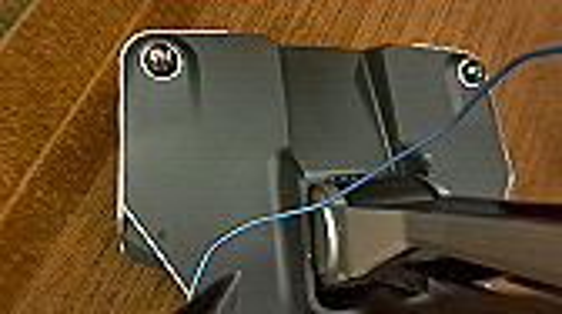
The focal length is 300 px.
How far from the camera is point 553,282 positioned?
0.536 feet

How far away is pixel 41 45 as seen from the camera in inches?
24.40

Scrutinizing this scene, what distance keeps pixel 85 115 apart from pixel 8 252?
0.969 ft

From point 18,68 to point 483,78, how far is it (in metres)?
0.91

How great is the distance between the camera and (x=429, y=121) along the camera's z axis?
537 millimetres

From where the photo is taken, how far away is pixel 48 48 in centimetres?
62.3

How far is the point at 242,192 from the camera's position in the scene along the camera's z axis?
40.7 centimetres

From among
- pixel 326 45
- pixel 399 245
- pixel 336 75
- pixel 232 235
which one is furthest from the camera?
pixel 326 45

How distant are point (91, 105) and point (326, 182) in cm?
54.3

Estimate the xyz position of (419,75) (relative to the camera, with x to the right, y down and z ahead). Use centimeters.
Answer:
(25.2, -14.9, 55.0)

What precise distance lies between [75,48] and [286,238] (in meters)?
0.61

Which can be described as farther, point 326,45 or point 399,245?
point 326,45

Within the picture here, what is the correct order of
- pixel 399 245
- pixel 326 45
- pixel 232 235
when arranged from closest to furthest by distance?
pixel 399 245 < pixel 232 235 < pixel 326 45

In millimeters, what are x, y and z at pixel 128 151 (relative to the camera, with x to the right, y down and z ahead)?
(-196, -7, 390)

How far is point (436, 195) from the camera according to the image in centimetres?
37.9

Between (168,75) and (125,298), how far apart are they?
48.9 centimetres

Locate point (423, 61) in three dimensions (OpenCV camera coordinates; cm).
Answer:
(26.1, -17.6, 55.7)

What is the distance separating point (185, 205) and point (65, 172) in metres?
0.39

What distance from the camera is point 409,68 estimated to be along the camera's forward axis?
1.795ft

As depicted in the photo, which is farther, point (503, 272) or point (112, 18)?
point (112, 18)

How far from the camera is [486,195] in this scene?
53.7 centimetres

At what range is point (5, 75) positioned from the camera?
0.59 meters

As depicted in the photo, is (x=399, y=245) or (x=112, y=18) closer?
(x=399, y=245)
